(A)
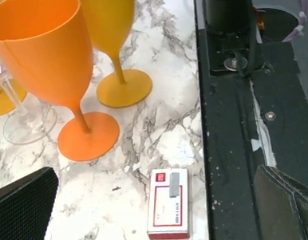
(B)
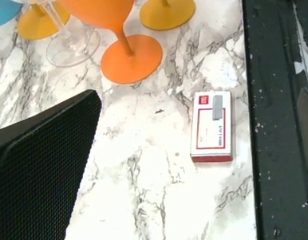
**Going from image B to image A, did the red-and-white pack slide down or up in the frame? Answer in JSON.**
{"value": "down"}

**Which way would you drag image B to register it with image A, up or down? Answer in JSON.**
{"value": "down"}

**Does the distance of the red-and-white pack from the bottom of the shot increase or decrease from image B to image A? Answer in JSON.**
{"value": "decrease"}

